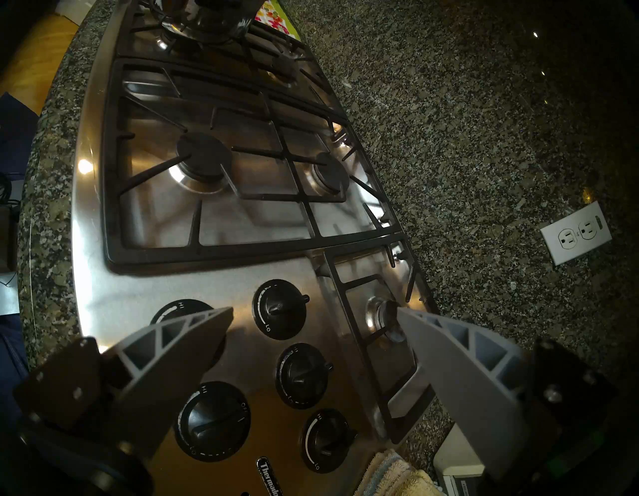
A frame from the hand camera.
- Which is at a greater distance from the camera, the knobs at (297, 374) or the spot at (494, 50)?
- The spot at (494, 50)
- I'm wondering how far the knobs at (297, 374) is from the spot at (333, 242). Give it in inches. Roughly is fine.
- 7 in
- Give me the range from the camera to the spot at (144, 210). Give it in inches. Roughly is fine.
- 10 in
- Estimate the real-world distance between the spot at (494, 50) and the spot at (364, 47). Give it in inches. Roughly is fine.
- 13 in
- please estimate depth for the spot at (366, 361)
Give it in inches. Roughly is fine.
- 12 in
